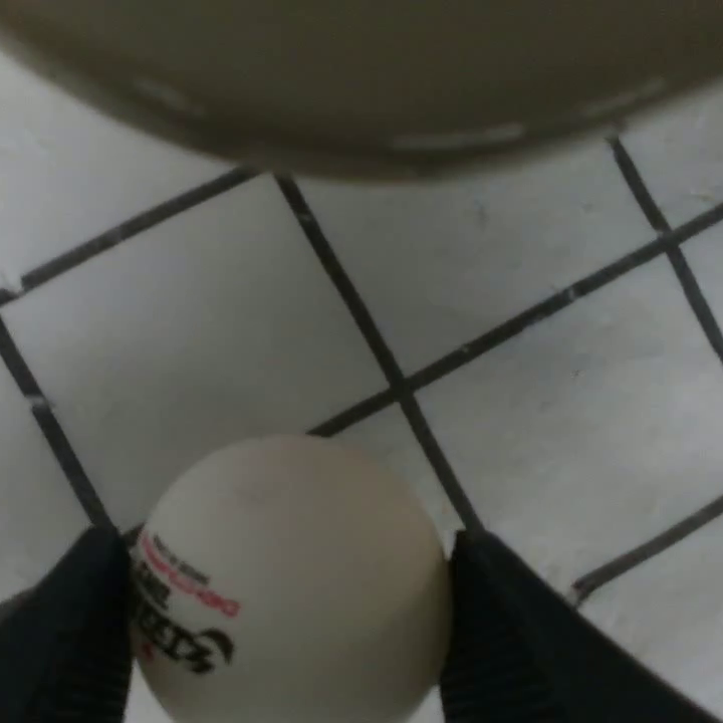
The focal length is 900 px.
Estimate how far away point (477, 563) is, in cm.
10.5
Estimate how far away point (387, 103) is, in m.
0.133
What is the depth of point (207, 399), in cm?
13.2
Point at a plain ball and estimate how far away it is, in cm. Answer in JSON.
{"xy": [293, 598], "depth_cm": 9.8}
